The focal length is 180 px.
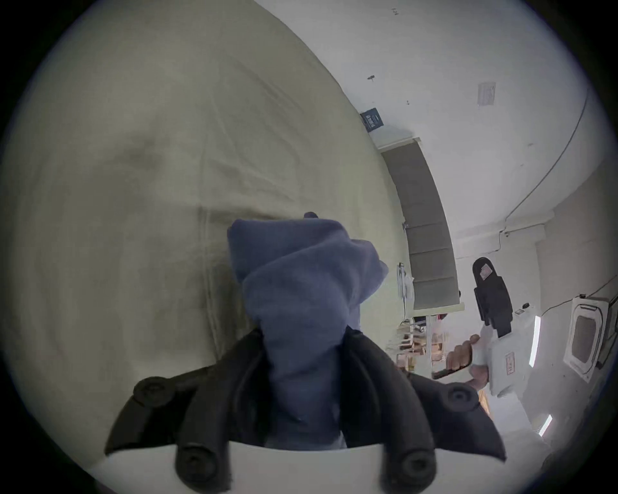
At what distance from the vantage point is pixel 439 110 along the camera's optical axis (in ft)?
2.596

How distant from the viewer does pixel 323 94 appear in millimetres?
365

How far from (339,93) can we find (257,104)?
2.337 ft

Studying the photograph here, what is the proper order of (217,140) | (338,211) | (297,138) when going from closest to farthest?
(217,140) → (297,138) → (338,211)

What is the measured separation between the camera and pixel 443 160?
4.255 ft

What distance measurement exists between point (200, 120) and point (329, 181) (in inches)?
8.01

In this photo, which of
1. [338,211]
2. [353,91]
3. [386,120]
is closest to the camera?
[338,211]

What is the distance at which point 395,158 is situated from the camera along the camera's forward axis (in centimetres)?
111.1

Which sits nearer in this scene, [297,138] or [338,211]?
[297,138]

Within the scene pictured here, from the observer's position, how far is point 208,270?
9.4cm

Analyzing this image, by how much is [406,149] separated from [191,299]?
1462 mm

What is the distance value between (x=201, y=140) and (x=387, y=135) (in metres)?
1.422

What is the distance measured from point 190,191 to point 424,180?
1287 millimetres

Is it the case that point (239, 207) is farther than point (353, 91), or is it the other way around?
point (353, 91)

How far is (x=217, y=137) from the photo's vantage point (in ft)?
0.351

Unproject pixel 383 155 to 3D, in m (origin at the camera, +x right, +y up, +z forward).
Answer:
(0.546, 0.683, 1.162)

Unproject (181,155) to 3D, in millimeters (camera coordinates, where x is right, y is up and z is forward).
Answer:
(-78, 56, 84)

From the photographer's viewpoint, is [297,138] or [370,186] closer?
[297,138]

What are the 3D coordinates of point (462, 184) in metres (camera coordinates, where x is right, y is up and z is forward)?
(1.894, 0.786, 1.646)

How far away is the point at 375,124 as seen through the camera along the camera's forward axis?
1013mm

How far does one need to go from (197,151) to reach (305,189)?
12.8 cm

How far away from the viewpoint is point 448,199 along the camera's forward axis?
79.35 inches

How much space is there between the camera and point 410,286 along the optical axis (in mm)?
892
